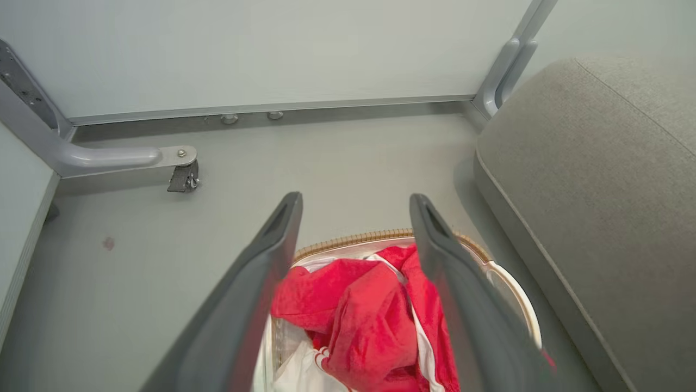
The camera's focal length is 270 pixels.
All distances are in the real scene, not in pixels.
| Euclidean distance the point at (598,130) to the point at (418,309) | 0.328 m |
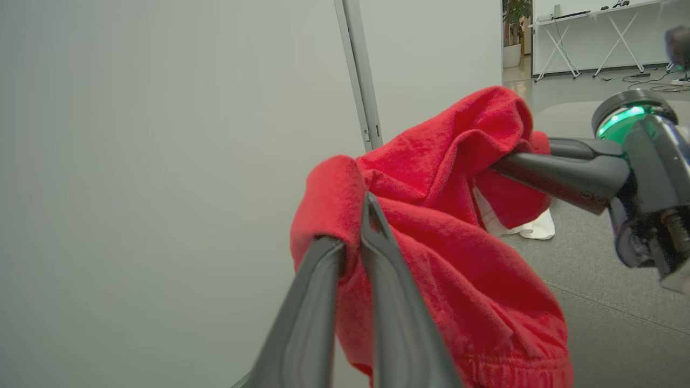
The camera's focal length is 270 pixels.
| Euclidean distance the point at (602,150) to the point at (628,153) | 0.010 m |
